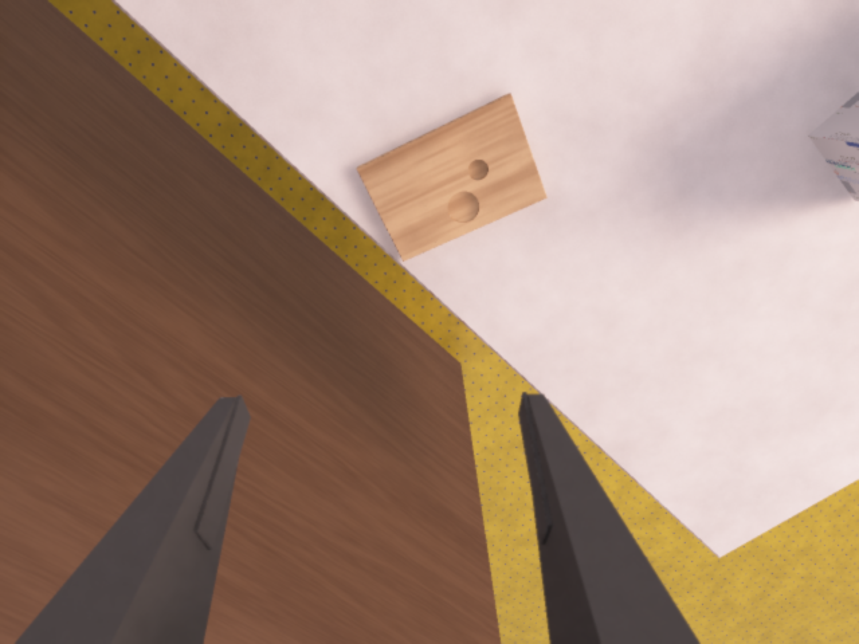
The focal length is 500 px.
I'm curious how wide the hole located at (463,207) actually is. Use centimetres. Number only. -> 2.1
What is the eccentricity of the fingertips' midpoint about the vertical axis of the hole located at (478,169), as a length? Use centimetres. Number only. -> 4.8
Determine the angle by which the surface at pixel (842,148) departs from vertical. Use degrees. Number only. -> 0
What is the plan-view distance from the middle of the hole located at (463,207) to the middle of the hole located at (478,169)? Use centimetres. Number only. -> 2.5
